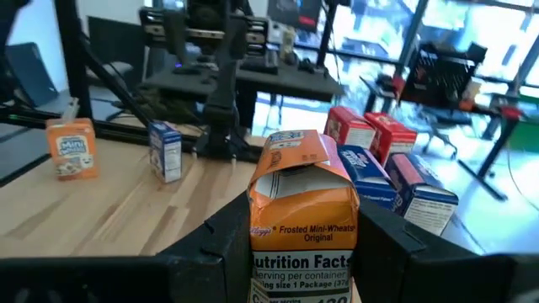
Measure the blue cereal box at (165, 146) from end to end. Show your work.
Physical span ≈ 13.2 cm
Opposite edges: (165, 123), (165, 182)
Span in the image = 182 - 123 = 59 px
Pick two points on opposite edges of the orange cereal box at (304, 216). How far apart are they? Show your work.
Physical span ≈ 3.2 cm
Opposite edges: (251, 216), (357, 216)
Span in the image = 357 - 251 = 106 px
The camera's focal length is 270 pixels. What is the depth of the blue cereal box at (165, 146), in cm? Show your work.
Depth = focal length * physical span / span in the image = 270 * 13.2 / 59 = 60.4 cm
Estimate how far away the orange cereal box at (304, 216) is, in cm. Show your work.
Depth = focal length * physical span / span in the image = 270 * 3.2 / 106 = 8.2 cm
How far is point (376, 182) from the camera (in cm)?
22.7
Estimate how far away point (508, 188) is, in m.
2.79
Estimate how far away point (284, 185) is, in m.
0.09
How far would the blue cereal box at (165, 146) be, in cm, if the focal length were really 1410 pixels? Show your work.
Depth = focal length * physical span / span in the image = 1410 * 13.2 / 59 = 315.5 cm
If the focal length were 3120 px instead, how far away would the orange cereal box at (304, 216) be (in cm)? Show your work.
Depth = focal length * physical span / span in the image = 3120 * 3.2 / 106 = 94.2 cm
